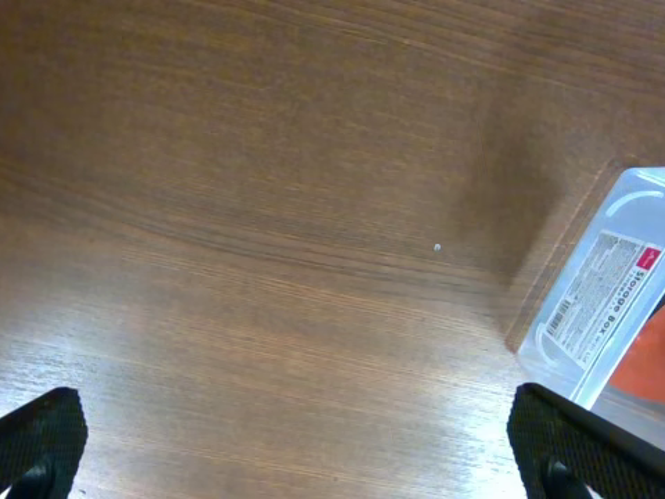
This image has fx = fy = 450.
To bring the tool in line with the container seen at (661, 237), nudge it right.
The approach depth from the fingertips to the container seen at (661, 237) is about 15.2 centimeters.
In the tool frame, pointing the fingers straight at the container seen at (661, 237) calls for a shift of 19.8 centimeters right and 2.9 centimeters down.
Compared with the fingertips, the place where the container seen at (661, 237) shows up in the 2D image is higher.
